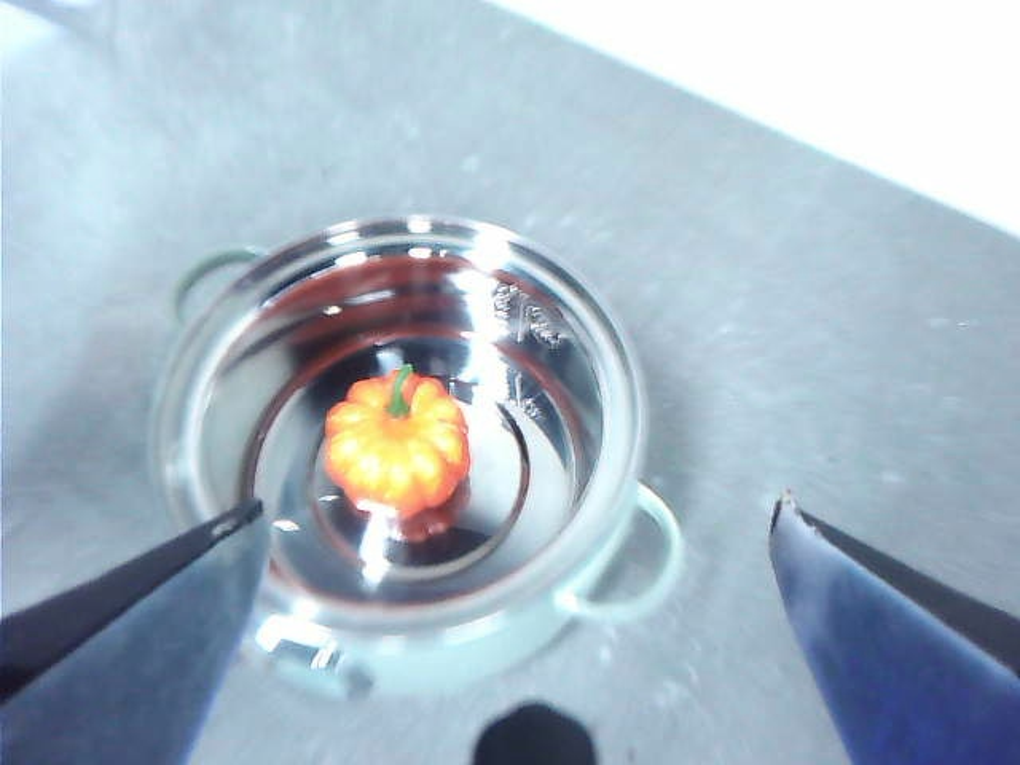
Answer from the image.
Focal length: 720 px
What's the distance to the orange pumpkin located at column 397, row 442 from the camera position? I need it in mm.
approx. 372 mm
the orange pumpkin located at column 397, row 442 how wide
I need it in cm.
approx. 7.9 cm
